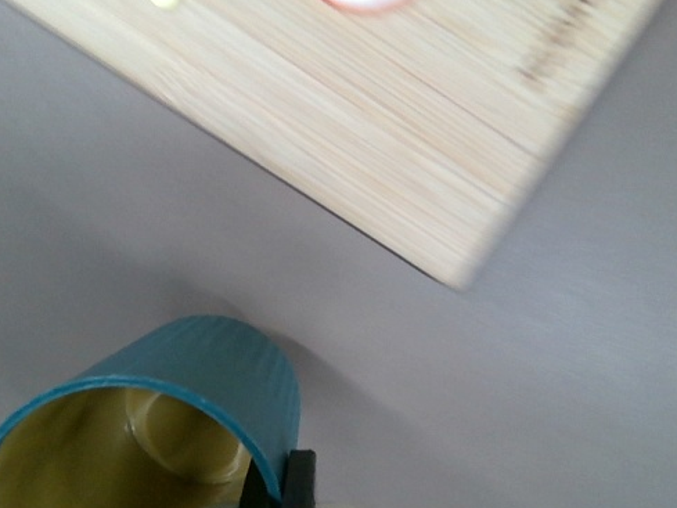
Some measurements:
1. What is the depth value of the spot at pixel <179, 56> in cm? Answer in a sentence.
Measured from the camera, the spot at pixel <179, 56> is 22.1 centimeters away.
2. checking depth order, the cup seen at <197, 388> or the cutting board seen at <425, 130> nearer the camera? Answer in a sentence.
Between the cup seen at <197, 388> and the cutting board seen at <425, 130>, the one that comes first in depth is the cup.
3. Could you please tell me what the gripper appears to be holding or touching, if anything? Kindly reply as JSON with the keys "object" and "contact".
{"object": "blue cup", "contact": true}
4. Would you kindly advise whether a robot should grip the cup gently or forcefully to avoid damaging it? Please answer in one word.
Gently
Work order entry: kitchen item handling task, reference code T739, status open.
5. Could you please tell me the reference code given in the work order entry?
The reference code is T739.
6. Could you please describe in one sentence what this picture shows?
A blue cup with a yellowish inside is at the lower left of a plain grey surface, with part of a light wooden board at the top.
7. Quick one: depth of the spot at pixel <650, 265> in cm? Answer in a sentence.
The spot at pixel <650, 265> appears at a camera distance of 24.4 centimeters.
